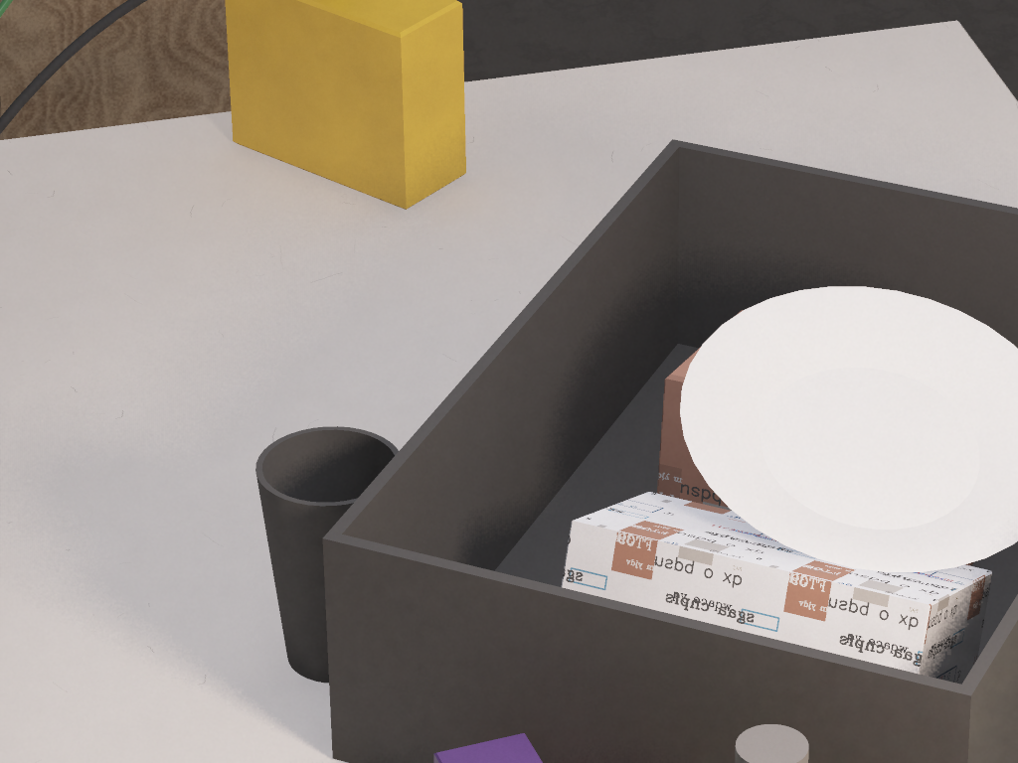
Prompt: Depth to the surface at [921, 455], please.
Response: 1.99 metres

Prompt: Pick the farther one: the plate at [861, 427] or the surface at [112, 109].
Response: the surface at [112, 109]

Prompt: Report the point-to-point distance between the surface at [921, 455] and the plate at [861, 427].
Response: 0.03 metres

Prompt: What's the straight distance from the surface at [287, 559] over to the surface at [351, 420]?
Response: 0.24 metres

